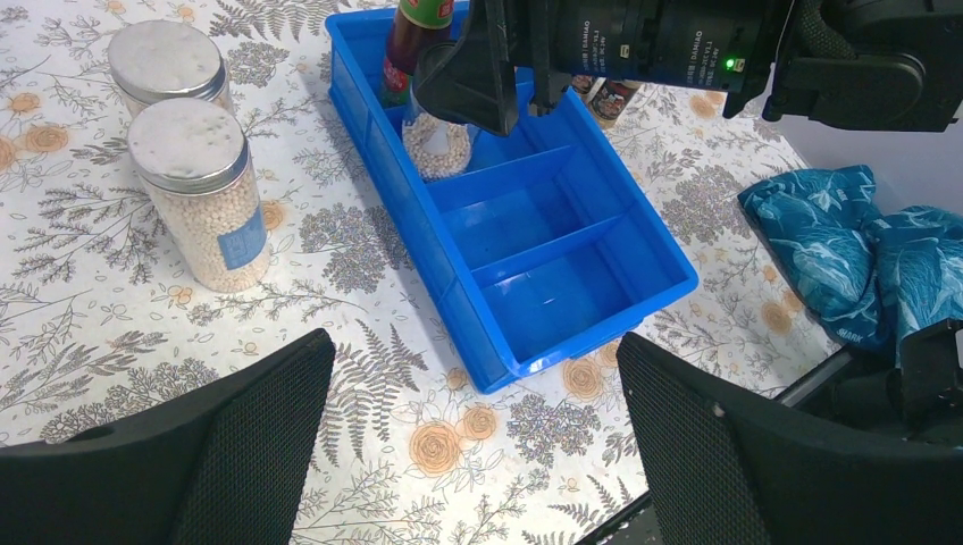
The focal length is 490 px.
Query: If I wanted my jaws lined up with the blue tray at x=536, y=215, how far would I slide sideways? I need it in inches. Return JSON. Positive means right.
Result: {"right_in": 2.2}
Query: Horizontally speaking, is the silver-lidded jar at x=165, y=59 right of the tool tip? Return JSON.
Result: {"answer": false}
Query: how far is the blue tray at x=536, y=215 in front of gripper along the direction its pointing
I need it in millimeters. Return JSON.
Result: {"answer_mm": 284}
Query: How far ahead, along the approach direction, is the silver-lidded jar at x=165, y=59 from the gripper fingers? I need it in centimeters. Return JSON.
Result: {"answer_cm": 19.1}
